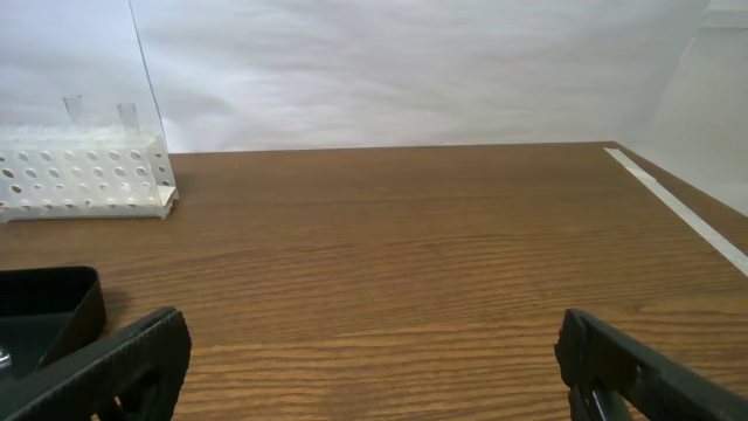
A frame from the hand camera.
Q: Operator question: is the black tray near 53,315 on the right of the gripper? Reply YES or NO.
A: NO
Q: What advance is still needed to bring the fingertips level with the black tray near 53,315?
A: 12.9 centimeters
